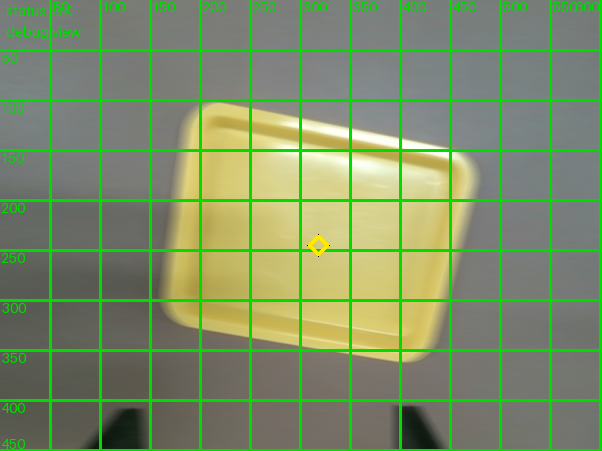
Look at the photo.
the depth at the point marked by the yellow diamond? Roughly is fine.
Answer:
0.54 m.
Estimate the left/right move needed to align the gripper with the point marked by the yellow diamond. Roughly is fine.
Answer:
Right 0.04 m.
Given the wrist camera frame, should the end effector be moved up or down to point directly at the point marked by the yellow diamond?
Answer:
Up.
